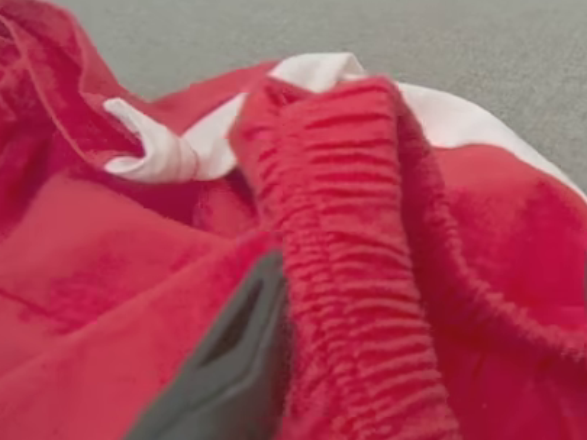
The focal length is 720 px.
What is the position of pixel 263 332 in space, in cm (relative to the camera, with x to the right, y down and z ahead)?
(-0.4, 1.5, 9.8)

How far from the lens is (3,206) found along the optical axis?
24.6 centimetres

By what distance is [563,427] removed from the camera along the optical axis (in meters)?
0.134

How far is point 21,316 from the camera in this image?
7.99 inches

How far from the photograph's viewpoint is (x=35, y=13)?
0.838ft

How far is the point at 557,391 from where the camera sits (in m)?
0.133

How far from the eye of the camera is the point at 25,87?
261 millimetres

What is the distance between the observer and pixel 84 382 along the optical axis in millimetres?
165

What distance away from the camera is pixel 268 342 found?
9.6cm

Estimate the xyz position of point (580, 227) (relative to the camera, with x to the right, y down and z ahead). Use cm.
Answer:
(7.2, 0.2, 17.1)

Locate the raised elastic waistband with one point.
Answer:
(352,285)
